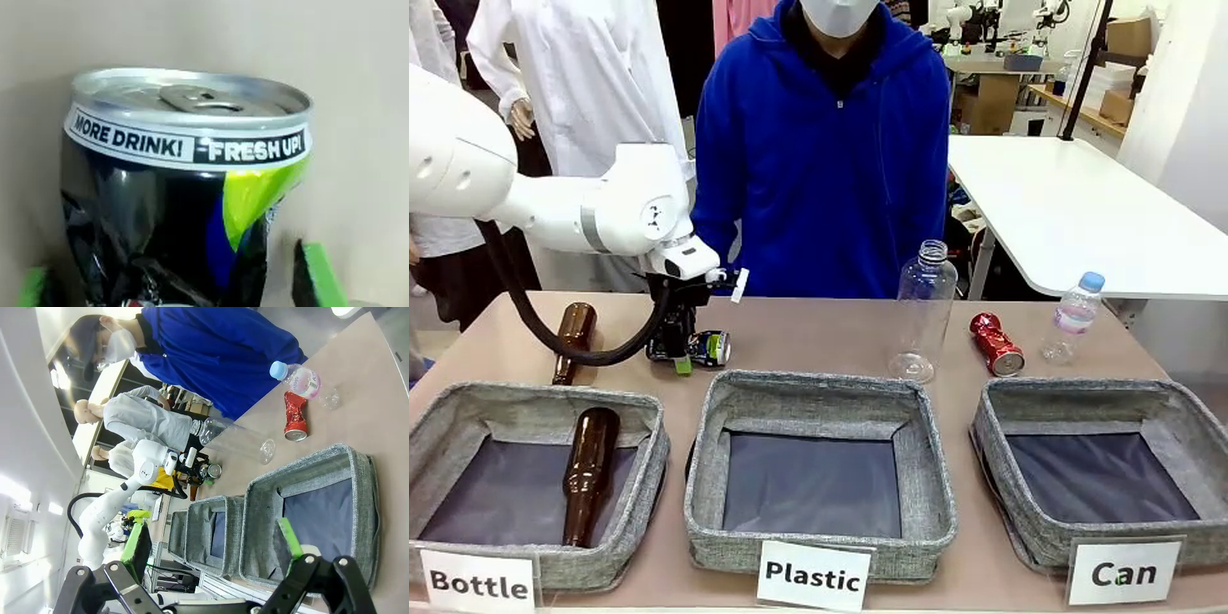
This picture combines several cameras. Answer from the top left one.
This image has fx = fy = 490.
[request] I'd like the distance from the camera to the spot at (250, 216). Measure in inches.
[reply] I'd say 3.8 inches.
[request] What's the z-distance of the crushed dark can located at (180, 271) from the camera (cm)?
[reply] About 9.9 centimeters from the camera.
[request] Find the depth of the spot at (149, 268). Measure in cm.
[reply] 9.9 centimeters, roughly.
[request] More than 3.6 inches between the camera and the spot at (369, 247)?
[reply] Yes
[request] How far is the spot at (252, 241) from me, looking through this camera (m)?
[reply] Around 0.102 meters.
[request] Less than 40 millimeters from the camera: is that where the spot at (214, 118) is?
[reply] No
